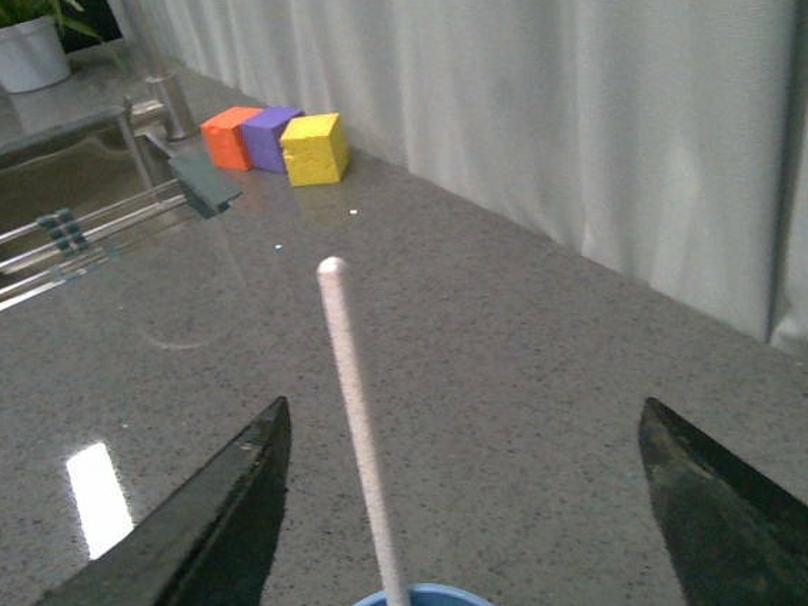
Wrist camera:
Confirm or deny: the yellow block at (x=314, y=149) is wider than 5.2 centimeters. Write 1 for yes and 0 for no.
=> 1
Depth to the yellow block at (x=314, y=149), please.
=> 65 centimeters, roughly.
